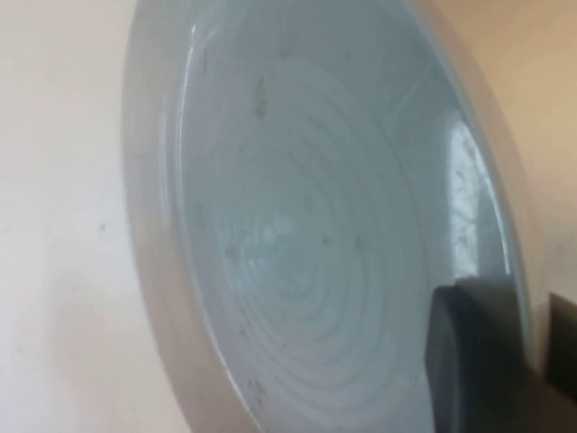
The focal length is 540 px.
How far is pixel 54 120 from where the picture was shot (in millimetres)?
300

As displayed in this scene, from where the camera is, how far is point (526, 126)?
0.511 ft

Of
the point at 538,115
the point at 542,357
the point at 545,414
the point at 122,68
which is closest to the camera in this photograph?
the point at 545,414

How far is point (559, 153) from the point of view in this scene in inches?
5.98

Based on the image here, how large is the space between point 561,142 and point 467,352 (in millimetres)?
92

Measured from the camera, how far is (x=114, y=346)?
0.302 meters

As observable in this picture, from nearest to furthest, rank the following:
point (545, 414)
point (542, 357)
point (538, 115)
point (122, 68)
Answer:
point (545, 414), point (542, 357), point (538, 115), point (122, 68)

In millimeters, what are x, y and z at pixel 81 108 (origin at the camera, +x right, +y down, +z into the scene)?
(-103, -59, 283)

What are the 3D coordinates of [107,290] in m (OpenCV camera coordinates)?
(-0.094, 0.037, 0.298)

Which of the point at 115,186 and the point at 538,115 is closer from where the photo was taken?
the point at 538,115

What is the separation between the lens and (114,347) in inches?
11.91

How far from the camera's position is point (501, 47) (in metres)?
0.157

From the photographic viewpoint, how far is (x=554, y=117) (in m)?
0.151

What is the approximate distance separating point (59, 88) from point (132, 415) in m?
0.182

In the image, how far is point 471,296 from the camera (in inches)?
4.26

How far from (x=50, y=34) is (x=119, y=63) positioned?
59 mm

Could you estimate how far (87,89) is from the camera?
0.278m

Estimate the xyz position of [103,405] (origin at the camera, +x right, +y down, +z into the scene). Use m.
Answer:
(-0.103, 0.106, 0.319)

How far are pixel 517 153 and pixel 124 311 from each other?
0.696ft

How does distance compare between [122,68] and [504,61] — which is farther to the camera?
[122,68]

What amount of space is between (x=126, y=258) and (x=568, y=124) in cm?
21.1

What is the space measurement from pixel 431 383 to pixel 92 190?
225mm
